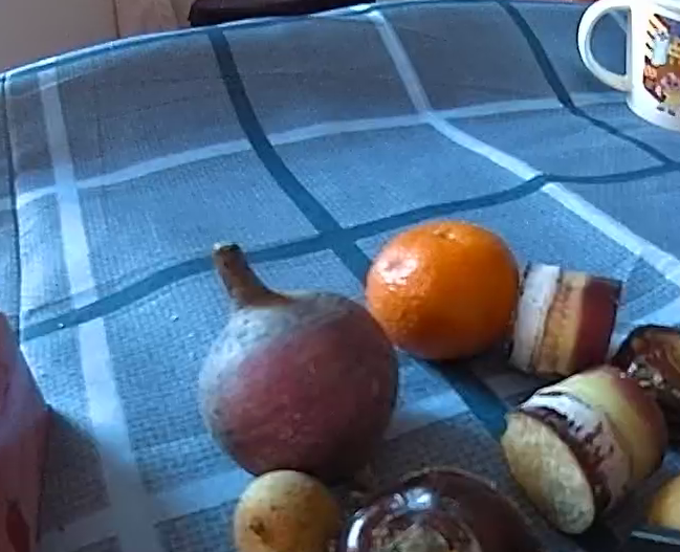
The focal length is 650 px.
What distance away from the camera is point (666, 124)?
1.257 ft

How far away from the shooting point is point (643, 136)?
1.202 feet

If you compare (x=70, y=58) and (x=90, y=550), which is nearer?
(x=90, y=550)

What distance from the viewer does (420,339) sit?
187 millimetres

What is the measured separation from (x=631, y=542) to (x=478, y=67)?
34.2 cm

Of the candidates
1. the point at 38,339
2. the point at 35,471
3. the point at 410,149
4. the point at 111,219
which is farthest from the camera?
the point at 410,149

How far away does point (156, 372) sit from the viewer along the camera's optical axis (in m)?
0.203

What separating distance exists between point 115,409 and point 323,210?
5.26 inches

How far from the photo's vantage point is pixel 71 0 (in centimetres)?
184.6

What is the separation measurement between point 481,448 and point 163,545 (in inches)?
3.47

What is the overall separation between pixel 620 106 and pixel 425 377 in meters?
0.319

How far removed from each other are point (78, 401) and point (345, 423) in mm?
99

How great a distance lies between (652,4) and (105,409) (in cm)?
36.9

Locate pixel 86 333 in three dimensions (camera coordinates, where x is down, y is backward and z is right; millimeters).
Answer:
(17, -222, -93)

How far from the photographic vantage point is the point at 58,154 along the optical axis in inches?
12.69

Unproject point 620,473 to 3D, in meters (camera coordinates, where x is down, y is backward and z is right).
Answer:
(0.043, -0.129, 0.063)

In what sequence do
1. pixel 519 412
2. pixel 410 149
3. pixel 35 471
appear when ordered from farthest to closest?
pixel 410 149
pixel 35 471
pixel 519 412

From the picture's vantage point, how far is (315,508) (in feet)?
0.425

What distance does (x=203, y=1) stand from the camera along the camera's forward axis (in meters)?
1.937

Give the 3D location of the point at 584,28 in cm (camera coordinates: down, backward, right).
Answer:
(-17.3, -38.7, 15.4)

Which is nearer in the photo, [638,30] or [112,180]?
[112,180]

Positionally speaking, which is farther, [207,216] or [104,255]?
[207,216]

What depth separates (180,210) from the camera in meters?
0.286
